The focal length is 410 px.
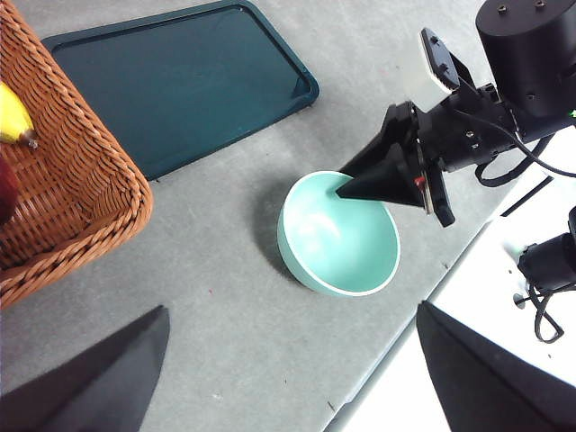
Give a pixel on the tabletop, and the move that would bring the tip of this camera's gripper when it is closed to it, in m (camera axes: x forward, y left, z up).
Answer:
[504, 298], offset (0.371, -0.251, -0.069)

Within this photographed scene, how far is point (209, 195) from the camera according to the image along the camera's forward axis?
0.382 metres

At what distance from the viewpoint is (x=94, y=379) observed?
8.4cm

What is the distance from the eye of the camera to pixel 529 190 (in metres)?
0.623

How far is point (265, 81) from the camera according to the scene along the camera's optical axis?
47.1cm

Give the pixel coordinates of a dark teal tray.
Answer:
(181, 81)

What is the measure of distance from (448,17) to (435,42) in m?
0.549

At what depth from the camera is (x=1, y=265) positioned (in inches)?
11.05

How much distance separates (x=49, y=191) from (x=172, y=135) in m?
0.117

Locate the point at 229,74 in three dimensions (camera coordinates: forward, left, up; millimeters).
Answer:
(452, 71, 157)

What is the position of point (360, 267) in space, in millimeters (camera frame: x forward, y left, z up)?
(388, -62, -49)

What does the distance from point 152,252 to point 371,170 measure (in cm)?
20.3

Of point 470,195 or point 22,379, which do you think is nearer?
point 22,379

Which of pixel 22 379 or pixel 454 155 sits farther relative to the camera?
pixel 454 155

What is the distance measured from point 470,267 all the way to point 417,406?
18.4cm

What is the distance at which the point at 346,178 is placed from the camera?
39.0cm

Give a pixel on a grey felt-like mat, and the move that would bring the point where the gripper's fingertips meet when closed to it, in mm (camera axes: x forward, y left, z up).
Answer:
(226, 298), offset (225, 59, -40)

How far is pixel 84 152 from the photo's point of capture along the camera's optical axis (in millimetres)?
301

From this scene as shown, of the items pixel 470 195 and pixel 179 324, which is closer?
pixel 179 324

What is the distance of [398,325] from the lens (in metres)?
0.413
